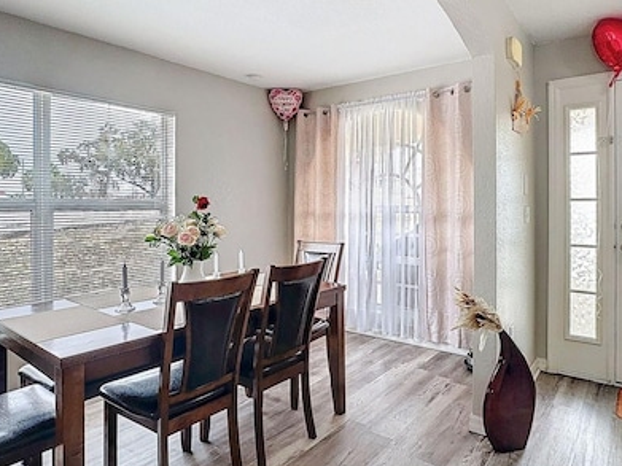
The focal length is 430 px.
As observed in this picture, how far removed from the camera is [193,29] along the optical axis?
2.87m

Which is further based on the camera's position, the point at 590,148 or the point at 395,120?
the point at 395,120

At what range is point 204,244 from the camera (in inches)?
88.8

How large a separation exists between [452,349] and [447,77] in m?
2.31

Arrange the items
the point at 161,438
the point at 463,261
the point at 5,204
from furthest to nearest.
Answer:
the point at 463,261
the point at 5,204
the point at 161,438

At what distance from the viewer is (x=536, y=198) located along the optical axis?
10.3ft

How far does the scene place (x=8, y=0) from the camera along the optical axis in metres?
2.47

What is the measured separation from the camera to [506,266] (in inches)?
95.9

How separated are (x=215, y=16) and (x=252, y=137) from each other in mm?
1668

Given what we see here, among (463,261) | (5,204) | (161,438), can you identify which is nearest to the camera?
(161,438)

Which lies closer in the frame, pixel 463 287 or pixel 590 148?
pixel 590 148

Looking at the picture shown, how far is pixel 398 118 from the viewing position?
3846 millimetres

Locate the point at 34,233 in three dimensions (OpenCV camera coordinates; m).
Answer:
(-1.80, -0.01, 2.88)

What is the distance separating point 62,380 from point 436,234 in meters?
2.94

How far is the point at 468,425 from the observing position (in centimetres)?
247

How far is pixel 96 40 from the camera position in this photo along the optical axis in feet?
10.1

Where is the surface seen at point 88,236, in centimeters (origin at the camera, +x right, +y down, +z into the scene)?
(-158, 1, 315)

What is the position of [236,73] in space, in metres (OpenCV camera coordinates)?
(-0.68, -1.47, 3.88)

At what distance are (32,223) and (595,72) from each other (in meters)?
3.92

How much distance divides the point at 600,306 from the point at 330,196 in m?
2.42

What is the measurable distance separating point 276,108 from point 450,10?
2696 millimetres

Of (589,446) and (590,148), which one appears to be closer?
(589,446)

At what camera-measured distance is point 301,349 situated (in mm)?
2325
